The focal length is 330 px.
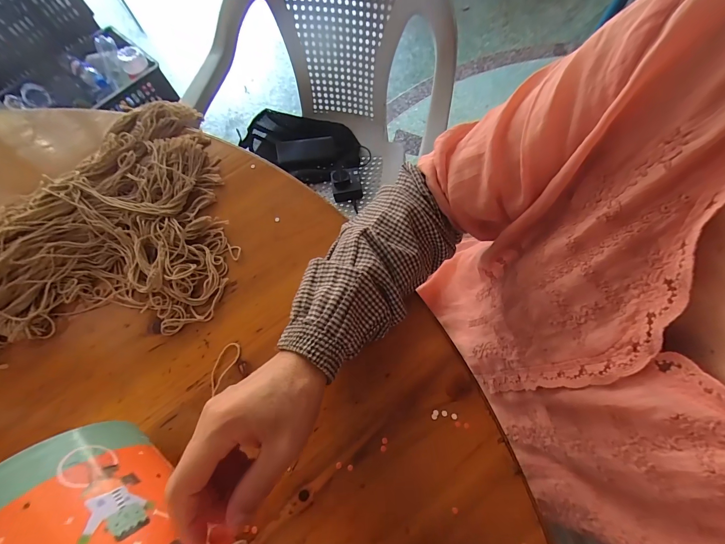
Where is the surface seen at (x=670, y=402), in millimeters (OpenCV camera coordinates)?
(192, 81, 204)

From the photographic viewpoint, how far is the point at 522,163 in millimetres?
246

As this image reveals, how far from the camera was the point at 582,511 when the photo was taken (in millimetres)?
287

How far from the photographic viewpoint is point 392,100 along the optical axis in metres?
1.433

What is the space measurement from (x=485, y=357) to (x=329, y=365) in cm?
23.1

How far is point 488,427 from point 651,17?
0.311m

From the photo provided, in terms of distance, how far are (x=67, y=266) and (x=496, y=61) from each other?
177.3 centimetres

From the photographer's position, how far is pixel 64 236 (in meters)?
0.364

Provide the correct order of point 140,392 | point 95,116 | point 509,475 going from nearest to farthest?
point 509,475
point 140,392
point 95,116

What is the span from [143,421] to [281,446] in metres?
0.198

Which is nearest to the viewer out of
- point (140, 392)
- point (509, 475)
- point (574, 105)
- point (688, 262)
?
point (688, 262)

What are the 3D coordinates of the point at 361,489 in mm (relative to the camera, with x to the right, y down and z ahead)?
(-1, 196, 294)

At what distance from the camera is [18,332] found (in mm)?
341

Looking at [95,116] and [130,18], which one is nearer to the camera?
[95,116]

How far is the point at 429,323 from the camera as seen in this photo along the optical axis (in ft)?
1.111

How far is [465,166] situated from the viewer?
0.292 m

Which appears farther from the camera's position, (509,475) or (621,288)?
(509,475)

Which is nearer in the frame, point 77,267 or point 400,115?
point 77,267

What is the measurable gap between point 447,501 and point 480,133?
326 millimetres

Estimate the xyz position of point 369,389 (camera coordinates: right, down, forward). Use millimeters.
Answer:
(7, 116, 323)

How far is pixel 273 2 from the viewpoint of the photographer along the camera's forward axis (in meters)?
0.671

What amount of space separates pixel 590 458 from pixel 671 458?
0.072 m

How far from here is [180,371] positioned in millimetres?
338
